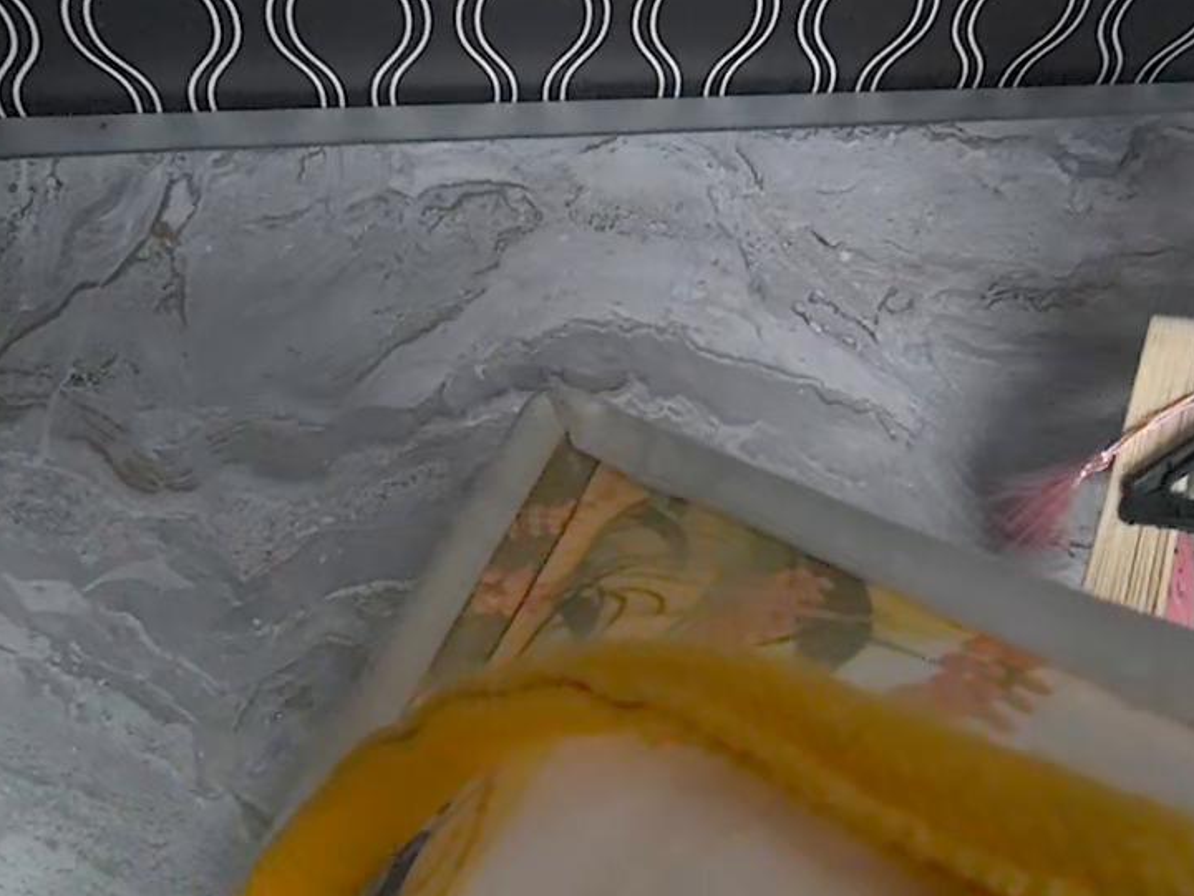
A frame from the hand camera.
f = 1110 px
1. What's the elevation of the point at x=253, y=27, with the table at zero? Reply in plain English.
Measured up from the table, the point at x=253, y=27 is at 0.022 meters.
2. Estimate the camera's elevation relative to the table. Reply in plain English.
The camera is 0.396 meters above the table.
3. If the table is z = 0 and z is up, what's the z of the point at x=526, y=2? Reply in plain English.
Relative to the table, the height of the point at x=526, y=2 is 0.032 meters.
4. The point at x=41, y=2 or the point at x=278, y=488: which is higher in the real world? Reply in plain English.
The one that's higher is the point at x=41, y=2.
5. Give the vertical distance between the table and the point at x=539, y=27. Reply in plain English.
Measured up from the table, the point at x=539, y=27 is at 0.020 meters.
